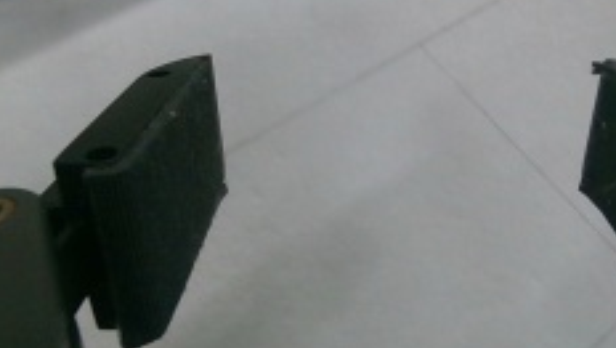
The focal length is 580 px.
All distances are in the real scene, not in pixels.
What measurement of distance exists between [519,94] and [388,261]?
0.064 metres

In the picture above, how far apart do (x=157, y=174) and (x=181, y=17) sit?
0.336ft

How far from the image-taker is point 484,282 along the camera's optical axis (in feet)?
0.442

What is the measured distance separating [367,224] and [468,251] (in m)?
0.026

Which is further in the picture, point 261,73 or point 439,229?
point 261,73

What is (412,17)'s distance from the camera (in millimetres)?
173

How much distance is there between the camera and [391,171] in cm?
14.9

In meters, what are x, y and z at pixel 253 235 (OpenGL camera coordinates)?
(-0.013, -0.015, -0.142)

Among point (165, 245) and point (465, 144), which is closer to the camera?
point (165, 245)

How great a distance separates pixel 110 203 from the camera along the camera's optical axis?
0.076 metres

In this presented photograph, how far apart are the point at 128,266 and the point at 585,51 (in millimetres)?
146

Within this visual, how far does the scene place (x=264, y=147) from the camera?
15.3cm

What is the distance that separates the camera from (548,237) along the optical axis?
13.9 centimetres

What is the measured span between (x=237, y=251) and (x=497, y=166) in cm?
7.1

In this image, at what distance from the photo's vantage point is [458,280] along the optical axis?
0.443ft

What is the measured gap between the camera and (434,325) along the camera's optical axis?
0.130m

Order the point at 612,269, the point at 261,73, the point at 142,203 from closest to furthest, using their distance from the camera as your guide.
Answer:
the point at 142,203 < the point at 612,269 < the point at 261,73

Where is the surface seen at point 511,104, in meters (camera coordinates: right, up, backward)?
(0.058, 0.020, -0.158)

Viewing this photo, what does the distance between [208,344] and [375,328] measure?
3.7 centimetres

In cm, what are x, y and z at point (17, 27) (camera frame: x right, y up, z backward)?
(-8.3, 4.2, -17.1)

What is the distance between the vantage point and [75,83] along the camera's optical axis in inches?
6.38

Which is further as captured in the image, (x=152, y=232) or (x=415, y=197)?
(x=415, y=197)

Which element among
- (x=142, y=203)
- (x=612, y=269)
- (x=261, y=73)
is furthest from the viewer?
(x=261, y=73)
